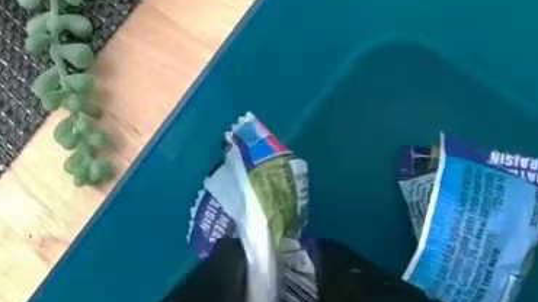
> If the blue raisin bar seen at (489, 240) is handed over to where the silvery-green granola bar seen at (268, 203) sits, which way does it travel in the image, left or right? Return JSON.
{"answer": "left"}
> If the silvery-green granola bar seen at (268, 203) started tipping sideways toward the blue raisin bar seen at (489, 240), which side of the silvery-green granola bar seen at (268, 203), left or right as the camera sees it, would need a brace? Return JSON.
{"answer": "right"}
